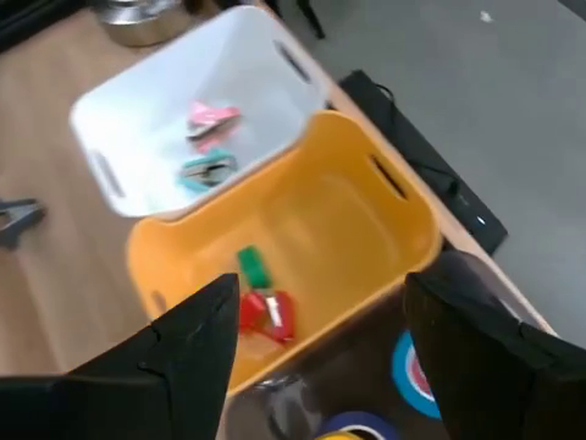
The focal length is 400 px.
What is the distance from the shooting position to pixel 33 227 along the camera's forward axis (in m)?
0.398

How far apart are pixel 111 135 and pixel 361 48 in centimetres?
136.7

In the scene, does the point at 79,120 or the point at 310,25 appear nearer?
the point at 79,120

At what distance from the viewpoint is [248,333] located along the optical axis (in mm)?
330

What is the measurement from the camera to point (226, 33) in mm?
373

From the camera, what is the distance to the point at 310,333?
1.058 feet

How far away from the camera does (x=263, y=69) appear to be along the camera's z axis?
1.345ft

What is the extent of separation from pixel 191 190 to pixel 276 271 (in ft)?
0.388

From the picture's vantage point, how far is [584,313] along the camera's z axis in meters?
1.105

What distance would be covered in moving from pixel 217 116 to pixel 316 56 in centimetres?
129.2

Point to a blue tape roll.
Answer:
(412, 366)

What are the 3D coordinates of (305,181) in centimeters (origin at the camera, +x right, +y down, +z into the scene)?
(1.2, -3.6, 36.7)

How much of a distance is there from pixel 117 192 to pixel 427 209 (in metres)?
0.241

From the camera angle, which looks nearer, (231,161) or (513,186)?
(231,161)

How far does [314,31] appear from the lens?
5.168 feet

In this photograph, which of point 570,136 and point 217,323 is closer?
point 217,323

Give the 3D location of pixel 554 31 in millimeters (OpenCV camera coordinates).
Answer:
(972, -701, 1456)

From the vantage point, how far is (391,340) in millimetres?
319
